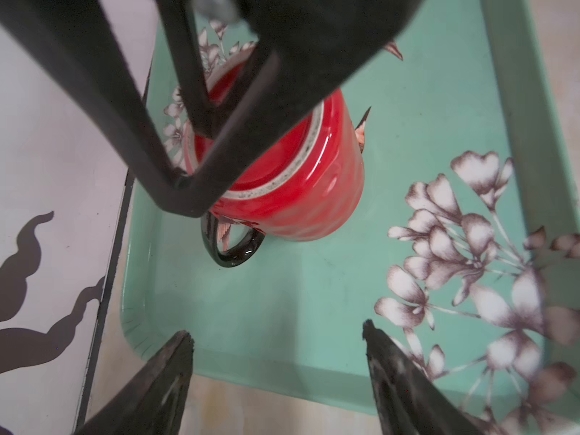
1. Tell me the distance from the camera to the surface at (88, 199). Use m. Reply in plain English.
About 0.261 m.
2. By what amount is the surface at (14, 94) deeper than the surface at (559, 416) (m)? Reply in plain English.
The surface at (14, 94) is 0.090 m farther back.
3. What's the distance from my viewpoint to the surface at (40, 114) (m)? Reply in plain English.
It's roughly 0.223 m from the lens.
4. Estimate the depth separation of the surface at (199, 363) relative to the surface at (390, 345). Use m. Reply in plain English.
Close to 0.090 m.
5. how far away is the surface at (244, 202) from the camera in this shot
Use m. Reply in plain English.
It's 0.103 m away.
